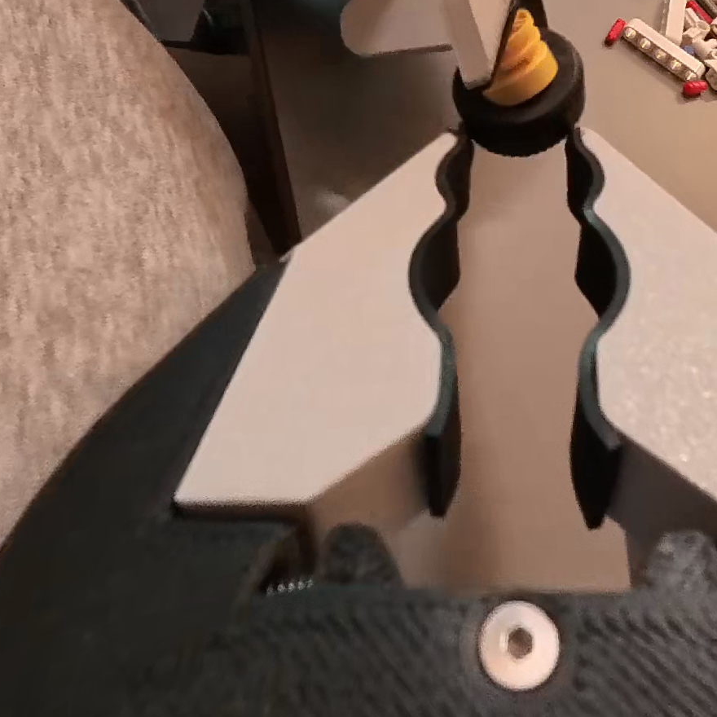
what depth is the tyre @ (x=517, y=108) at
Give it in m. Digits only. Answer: 0.127
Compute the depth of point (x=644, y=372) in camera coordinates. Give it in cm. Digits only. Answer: 7.4
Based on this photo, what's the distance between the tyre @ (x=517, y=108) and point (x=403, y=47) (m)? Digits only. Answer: 0.063
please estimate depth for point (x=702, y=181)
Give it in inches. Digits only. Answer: 8.6
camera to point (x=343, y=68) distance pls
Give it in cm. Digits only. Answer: 21.5
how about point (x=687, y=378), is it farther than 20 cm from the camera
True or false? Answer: false
